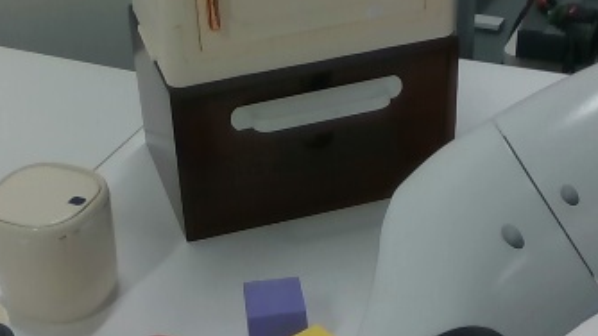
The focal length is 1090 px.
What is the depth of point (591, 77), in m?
0.518
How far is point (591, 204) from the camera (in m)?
0.491
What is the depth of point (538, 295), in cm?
50.0
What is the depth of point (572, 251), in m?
0.496
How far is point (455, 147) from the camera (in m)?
0.539
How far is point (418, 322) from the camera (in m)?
0.492
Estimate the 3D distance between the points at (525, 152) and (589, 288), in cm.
7.0
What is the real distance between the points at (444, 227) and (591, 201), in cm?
6.6
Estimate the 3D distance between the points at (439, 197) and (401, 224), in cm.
2.3
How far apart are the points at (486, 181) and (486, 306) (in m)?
0.059
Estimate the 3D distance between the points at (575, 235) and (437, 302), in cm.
7.0
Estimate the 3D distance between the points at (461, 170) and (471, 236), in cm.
3.7
